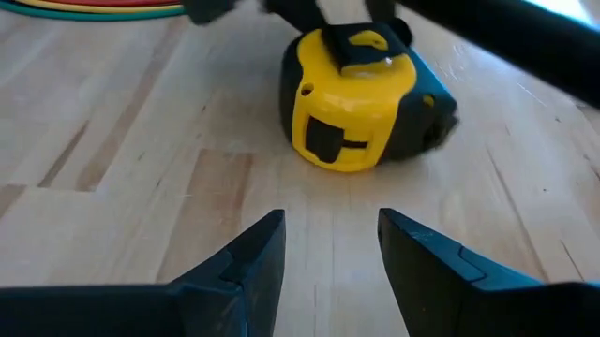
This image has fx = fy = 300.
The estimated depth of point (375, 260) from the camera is 14 cm.
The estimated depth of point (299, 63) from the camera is 15 cm.
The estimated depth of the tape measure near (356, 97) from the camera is 14 cm.
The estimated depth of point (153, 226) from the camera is 14 cm.
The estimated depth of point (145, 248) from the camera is 14 cm.
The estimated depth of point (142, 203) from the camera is 15 cm.
